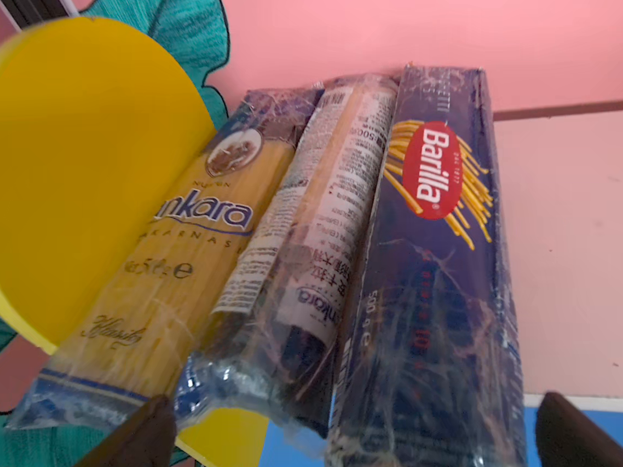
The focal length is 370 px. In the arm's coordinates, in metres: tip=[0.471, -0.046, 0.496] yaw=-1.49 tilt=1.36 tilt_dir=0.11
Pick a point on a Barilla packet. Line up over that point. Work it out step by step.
Barilla packet: pixel (434, 283)
Spot straight below the gripper: (368, 464)
Offset right in the picture ≈ 0.031 m
Offset up in the picture ≈ 0.058 m
Picture right, in the arm's axes = (cos(yaw), sin(yaw)) = (cos(-1.49), sin(-1.49)) = (0.081, -0.997)
Picture up, in the arm's axes = (-sin(yaw), cos(yaw)) = (0.997, 0.081)
Move = offset right · picture right + offset up · picture up = 0.031 · (0.081, -0.997) + 0.058 · (0.997, 0.081) = (0.060, -0.026) m
New position = tip + move = (0.471, -0.046) + (0.060, -0.026) = (0.531, -0.072) m
Length of the move = √(0.060² + (-0.026)²) = 0.065 m
Lined up before moving (within 0.02 m)? 0.065 ≥ 0.02, so no
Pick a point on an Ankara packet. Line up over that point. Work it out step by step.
Ankara packet: pixel (177, 250)
Spot straight below the gripper: (368, 464)
Offset right in the picture ≈ -0.103 m
Offset up in the picture ≈ 0.102 m
Picture right, in the arm's axes = (cos(yaw), sin(yaw)) = (cos(-1.49), sin(-1.49)) = (0.081, -0.997)
Picture up, in the arm's axes = (-sin(yaw), cos(yaw)) = (0.997, 0.081)
Move = offset right · picture right + offset up · picture up = -0.103 · (0.081, -0.997) + 0.102 · (0.997, 0.081) = (0.093, 0.111) m
New position = tip + move = (0.471, -0.046) + (0.093, 0.111) = (0.564, 0.065) m
Length of the move = √(0.093² + 0.111²) = 0.145 m
Lined up before moving (within 0.02 m)? 0.145 ≥ 0.02, so no
